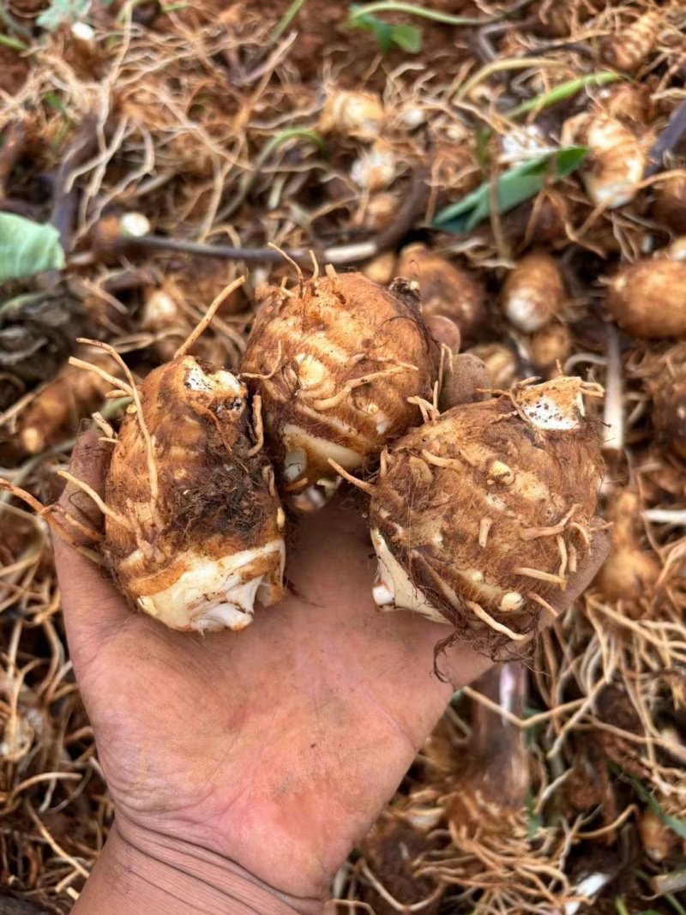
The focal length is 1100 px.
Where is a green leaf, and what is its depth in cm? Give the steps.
Position in the image: (510, 189)
Edge pixels: (434, 227), (587, 150)
Span in pixels = sqrt((587 - 434)^2 + (227 - 150)^2) = 171 px
Actual span: about 6.2 cm
Distance from the camera = focal length * actual span / span in pixels = 1100 * 6.2 / 171 = 39.9 cm
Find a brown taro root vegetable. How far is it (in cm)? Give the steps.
Position in the image: (489, 510)
Edge pixels: (423, 612), (574, 379)
Span in pixels = sqrt((574 - 423)^2 + (612 - 379)^2) = 278 px
Actual span: about 7.3 cm
Distance from the camera = focal length * actual span / span in pixels = 1100 * 7.3 / 278 = 28.9 cm
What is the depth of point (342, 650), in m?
0.335
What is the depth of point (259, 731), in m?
0.319
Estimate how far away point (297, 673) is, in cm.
33.0
